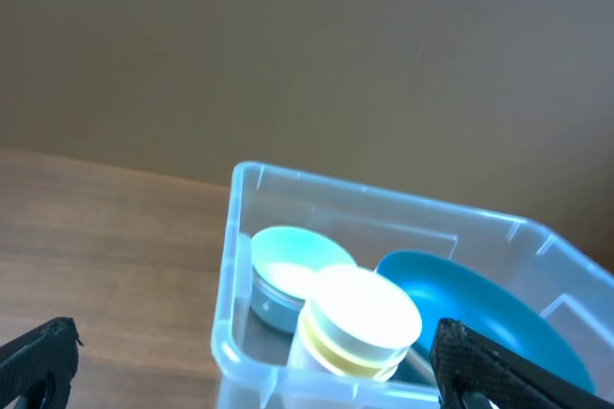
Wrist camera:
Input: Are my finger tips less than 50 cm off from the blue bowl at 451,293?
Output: Yes
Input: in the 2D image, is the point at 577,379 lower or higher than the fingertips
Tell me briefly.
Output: In the 2D image, the point at 577,379 appears lower than the fingertips.
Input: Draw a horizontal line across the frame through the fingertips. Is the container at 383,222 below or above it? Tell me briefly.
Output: The container at 383,222 appears above the fingertips in the frame.
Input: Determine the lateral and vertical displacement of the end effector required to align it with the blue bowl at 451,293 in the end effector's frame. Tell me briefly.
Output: You'd move 23.2 cm right and 21.4 cm down.
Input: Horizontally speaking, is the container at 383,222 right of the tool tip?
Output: Yes
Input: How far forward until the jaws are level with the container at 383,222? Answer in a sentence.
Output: The gripper's remaining advance to be level with the container at 383,222 is 31.6 cm.
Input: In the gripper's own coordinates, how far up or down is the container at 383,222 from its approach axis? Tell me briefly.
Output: The gripper should go 14.0 cm down.
